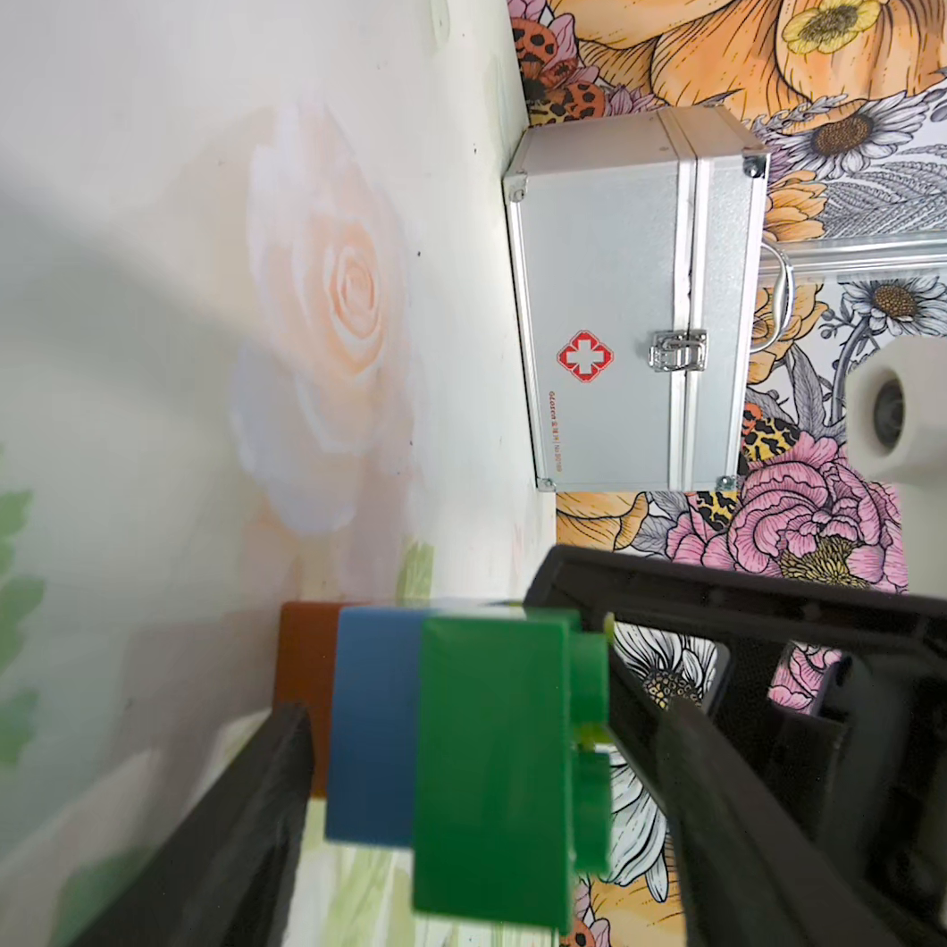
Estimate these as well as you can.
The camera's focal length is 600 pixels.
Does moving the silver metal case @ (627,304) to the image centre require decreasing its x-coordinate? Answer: Yes.
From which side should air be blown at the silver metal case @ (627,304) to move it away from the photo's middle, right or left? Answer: Left.
